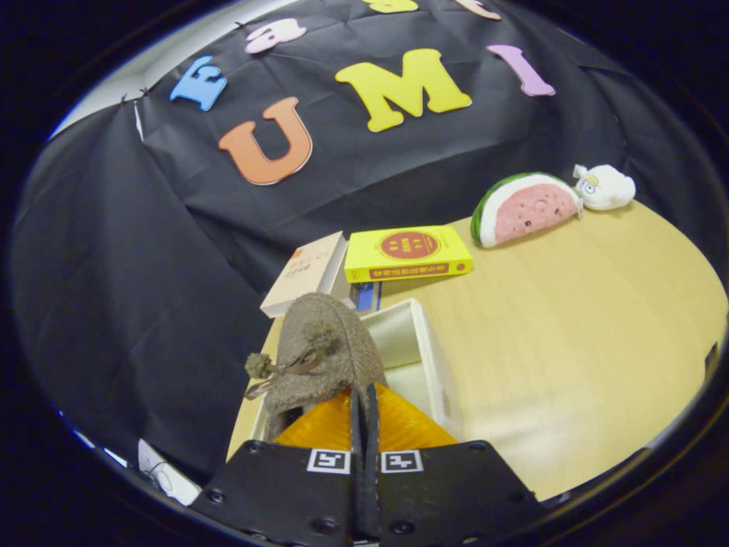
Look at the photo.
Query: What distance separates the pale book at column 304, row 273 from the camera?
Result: Its depth is about 59.2 cm.
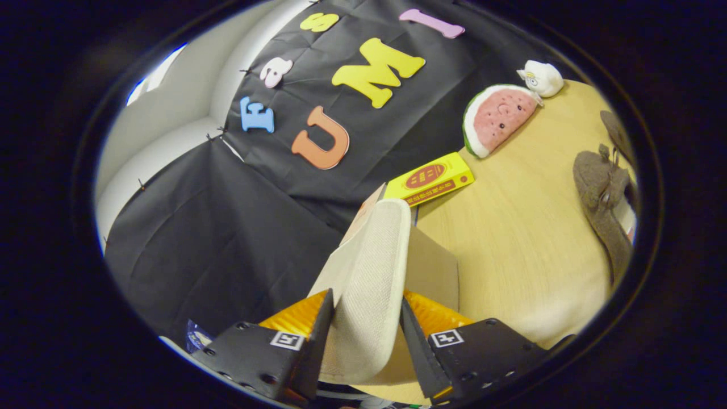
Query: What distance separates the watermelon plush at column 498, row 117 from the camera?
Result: Its depth is about 32.4 cm.
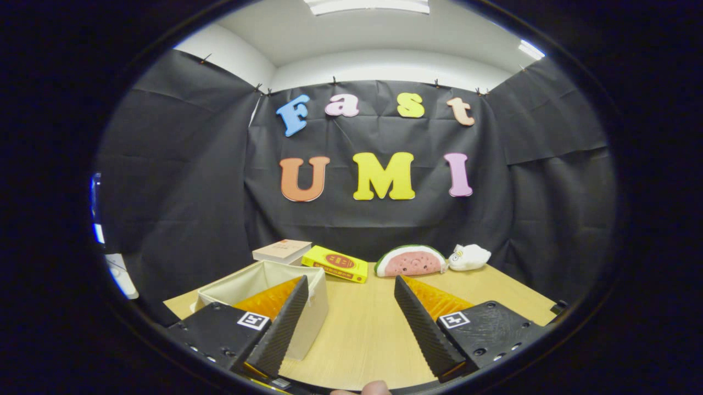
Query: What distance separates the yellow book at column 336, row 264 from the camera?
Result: Its depth is about 65.0 cm.
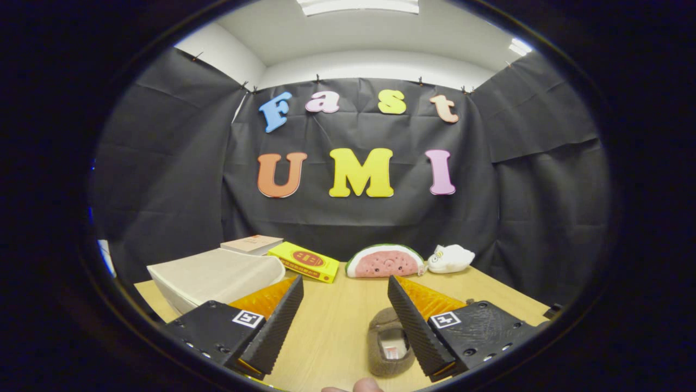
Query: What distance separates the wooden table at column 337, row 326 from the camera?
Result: Its depth is about 27.6 cm.
